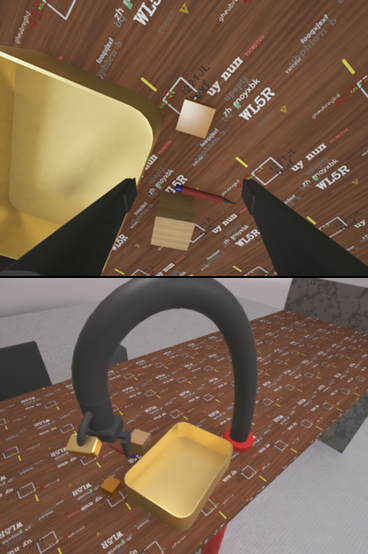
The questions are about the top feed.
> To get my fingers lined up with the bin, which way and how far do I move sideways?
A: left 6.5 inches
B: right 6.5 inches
A
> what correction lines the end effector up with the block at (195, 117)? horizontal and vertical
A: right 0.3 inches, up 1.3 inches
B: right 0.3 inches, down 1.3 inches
A
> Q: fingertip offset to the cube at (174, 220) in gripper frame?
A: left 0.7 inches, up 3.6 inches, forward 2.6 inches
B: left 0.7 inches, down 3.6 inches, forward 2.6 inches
B
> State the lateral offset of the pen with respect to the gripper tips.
Right 0.8 inches
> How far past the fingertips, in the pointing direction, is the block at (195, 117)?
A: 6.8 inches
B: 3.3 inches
B
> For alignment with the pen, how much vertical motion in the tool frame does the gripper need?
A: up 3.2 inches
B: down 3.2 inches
B
